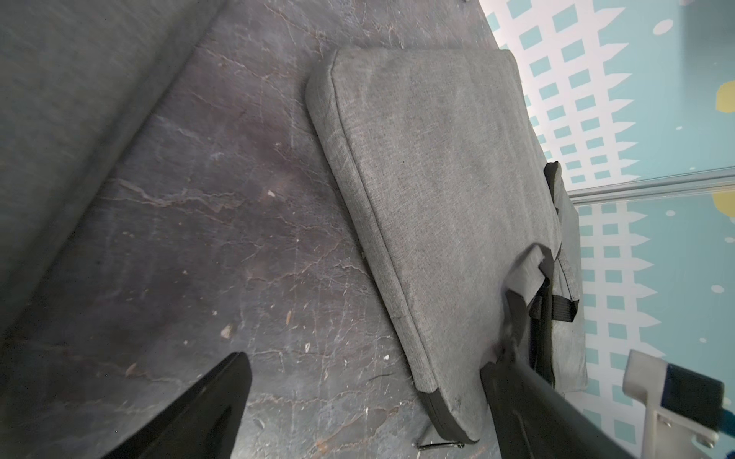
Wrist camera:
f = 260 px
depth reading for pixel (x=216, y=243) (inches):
4.9
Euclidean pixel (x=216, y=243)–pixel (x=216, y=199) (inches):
0.8
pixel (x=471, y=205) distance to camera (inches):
9.2
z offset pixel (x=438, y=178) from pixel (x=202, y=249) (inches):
3.2
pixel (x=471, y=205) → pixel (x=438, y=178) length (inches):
2.1
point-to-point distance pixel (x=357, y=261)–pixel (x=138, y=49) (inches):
5.6
